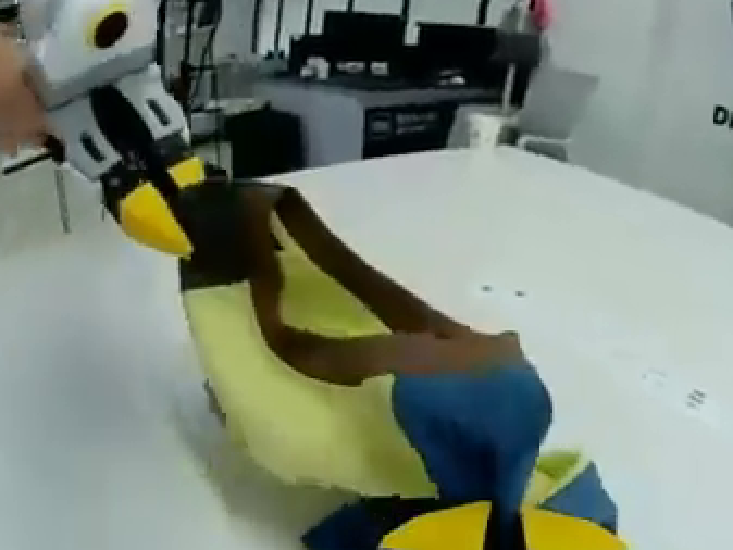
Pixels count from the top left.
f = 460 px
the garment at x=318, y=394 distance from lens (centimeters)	18
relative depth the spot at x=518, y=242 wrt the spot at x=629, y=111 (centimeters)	-147
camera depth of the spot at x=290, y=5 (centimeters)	557
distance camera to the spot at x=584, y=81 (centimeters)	190
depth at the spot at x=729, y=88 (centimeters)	167
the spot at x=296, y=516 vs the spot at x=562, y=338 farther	spot at x=562, y=338
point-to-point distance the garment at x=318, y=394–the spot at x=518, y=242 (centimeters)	44
